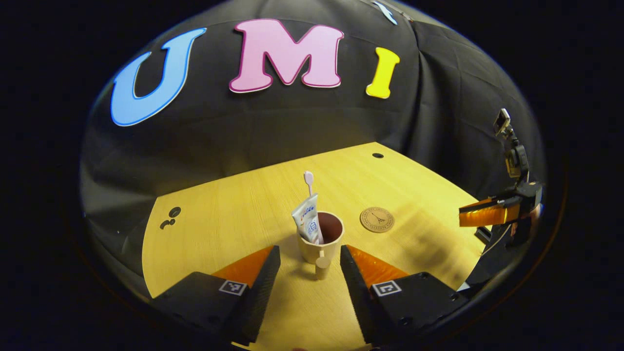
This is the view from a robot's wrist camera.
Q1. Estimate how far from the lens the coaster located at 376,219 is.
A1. It's 36.1 centimetres away.

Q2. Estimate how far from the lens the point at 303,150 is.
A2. It's 56.2 centimetres away.

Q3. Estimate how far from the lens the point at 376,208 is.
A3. It's 39.4 centimetres away.

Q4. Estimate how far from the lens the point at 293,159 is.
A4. It's 57.2 centimetres away.

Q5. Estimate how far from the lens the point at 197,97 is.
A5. It's 25.1 centimetres away.

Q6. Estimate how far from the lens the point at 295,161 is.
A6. It's 59.7 centimetres away.

